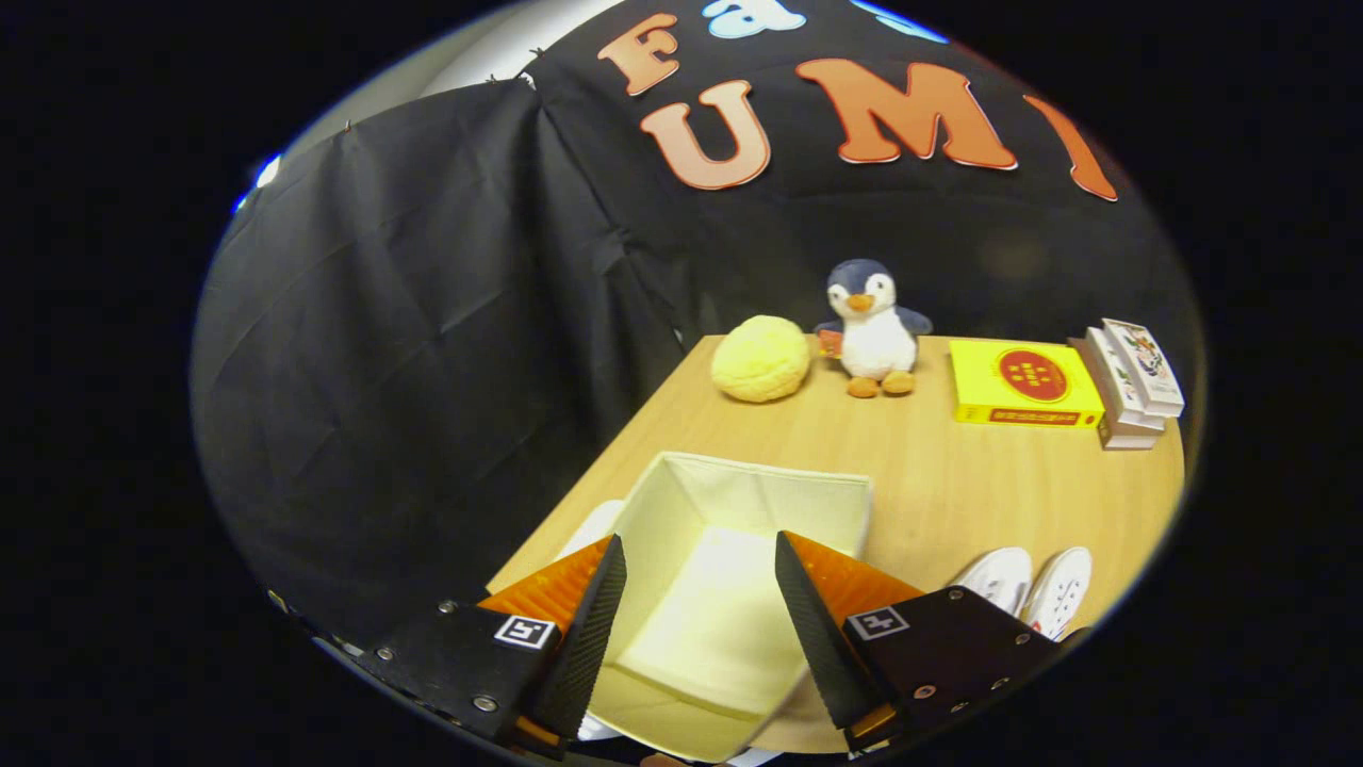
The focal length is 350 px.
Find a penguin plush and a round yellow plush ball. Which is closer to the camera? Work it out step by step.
Penguin plush: pixel (877, 326), depth ≈ 45.1 cm
Round yellow plush ball: pixel (759, 365), depth ≈ 51.7 cm
Depths: 45.1 < 51.7
Answer: penguin plush
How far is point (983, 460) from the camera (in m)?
0.322
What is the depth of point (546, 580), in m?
0.099
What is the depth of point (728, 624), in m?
0.281
